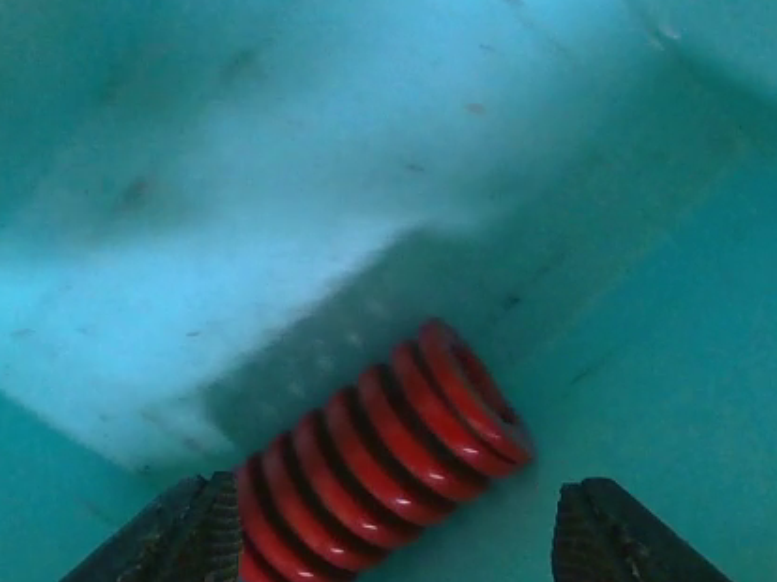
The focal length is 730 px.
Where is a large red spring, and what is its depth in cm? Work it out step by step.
Location: (411, 440)
Opposite edges: (319, 408), (409, 540)
Apparent size = √((409 − 319)² + (540 − 408)²) = 160 px
Real size ≈ 2.7 cm
Depth = focal length × real size ÷ apparent size = 730 × 2.7 ÷ 160 = 12.3 cm
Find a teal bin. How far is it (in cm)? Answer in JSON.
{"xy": [244, 89], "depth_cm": 12.0}
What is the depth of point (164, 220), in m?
0.128
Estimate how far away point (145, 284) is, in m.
0.132
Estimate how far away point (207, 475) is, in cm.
15.0
